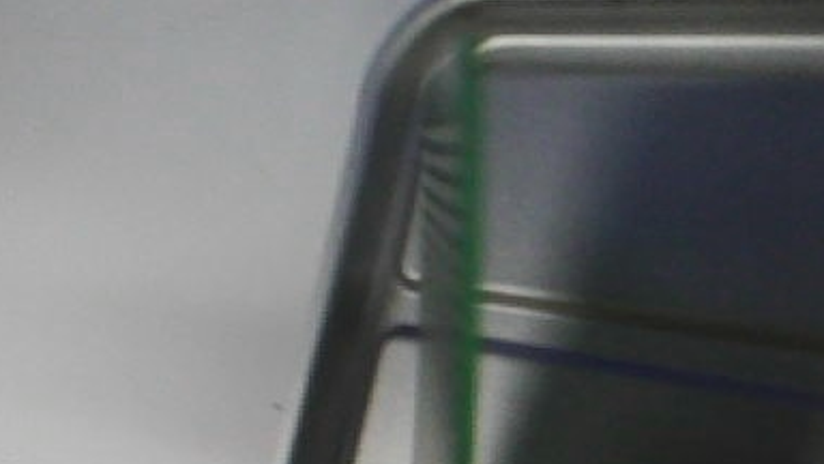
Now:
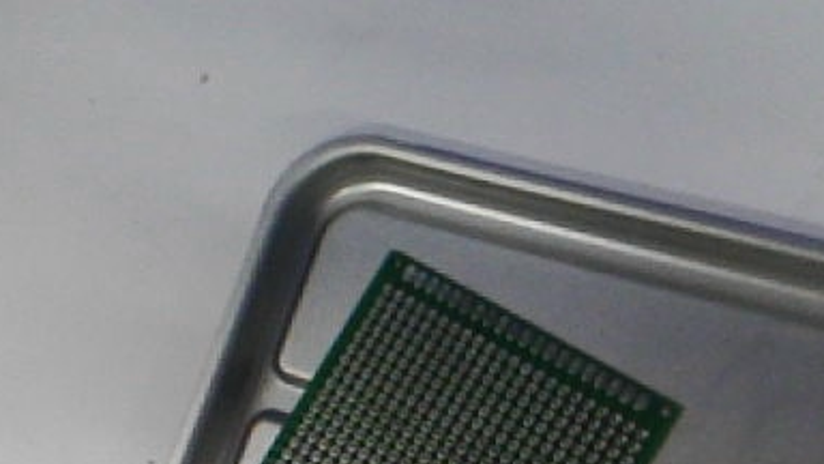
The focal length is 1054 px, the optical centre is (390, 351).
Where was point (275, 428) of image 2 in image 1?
[409, 344]
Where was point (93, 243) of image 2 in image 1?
[190, 180]
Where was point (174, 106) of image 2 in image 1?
[258, 11]
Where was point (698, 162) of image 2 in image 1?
out of view
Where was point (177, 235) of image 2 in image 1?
[276, 151]
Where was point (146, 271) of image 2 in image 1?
[249, 198]
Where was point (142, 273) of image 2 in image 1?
[245, 201]
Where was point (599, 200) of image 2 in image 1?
out of view
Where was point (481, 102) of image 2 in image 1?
out of view
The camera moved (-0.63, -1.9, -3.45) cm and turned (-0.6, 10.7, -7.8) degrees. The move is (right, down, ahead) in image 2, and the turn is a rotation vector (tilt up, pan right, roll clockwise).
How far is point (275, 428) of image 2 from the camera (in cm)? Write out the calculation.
Match in image 1: (409, 344)
Lens distortion: small
Corrected for the turn = (409, 344) rotated by (0.6, -10.7, 7.8) degrees = (213, 322)
Shift in y = 322 - 428 = -106 px
Pixels from centre = 322 - 351 = -29 px
Depth = (focal length × move down - pixels from centre × move ahead) / shift = (1054 × (-1.9) - (-29) × (-3.45)) / (-106) = (-2002.6 - 100.05) / (-106) = -2102.65 / (-106) = 19.8 cm
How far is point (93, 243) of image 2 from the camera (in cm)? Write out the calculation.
Match in image 1: (190, 180)
Lens distortion: small
Corrected for the turn = (190, 180) rotated by (0.6, -10.7, 7.8) degrees = (4, 118)
Shift in y = 118 - 243 = -125 px
Pixels from centre = 118 - 351 = -233 px
Depth = (focal length × move down - pixels from centre × move ahead) / shift = (1054 × (-1.9) - (-233) × (-3.45)) / (-125) = (-2002.6 - 803.85) / (-125) = -2806.45 / (-125) = 22.5 cm
